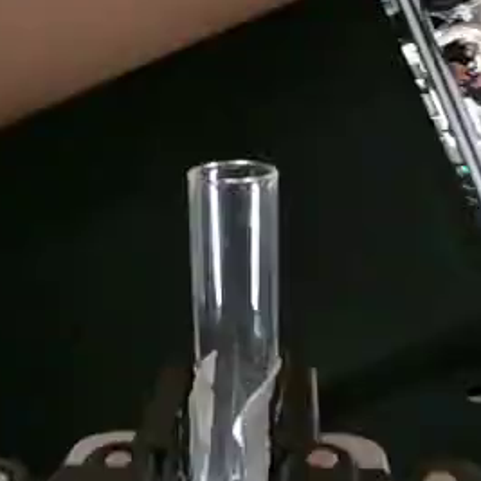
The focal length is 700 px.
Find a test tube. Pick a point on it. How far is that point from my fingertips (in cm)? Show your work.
Where the fingertips would meet: pixel (241, 402), depth ≈ 15.6 cm
Test tube: pixel (233, 197), depth ≈ 13.5 cm
Forward = object depth - fingertip depth = 13.5 - 15.6 = -2.1 cm
Right of the fingertips ≈ -0.1 cm
Down from the fingertips ≈ -4.6 cm
Total distance = √(forward² + right² + down²) = √((-2.1)² + (-0.1)² + (-4.6)²) = 5.1 cm
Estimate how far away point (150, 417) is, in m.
0.12
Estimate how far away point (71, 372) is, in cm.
143.1
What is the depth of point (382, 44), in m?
1.39
